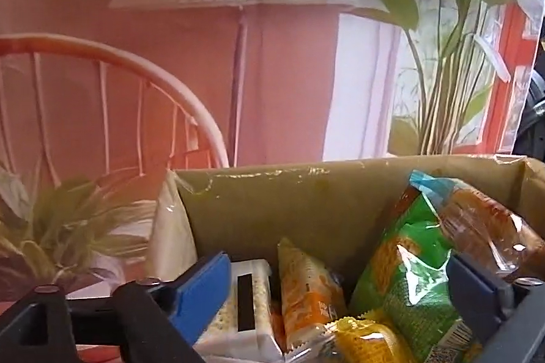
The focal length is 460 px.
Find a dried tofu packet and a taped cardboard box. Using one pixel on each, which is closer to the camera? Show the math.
Dried tofu packet: pixel (312, 299), depth ≈ 26.6 cm
Taped cardboard box: pixel (333, 208), depth ≈ 33.3 cm
Compare the depths: 26.6 < 33.3
Closer: dried tofu packet
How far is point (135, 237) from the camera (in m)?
0.406
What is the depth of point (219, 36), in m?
0.376
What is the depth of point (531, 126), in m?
1.300
